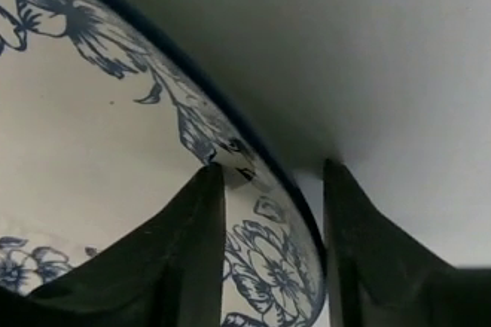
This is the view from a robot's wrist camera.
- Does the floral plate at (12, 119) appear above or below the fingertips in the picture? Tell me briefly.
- In the picture, the floral plate at (12, 119) is above the fingertips.
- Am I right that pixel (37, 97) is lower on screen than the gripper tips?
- No.
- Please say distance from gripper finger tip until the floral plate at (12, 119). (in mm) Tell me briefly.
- That's about 69 mm.
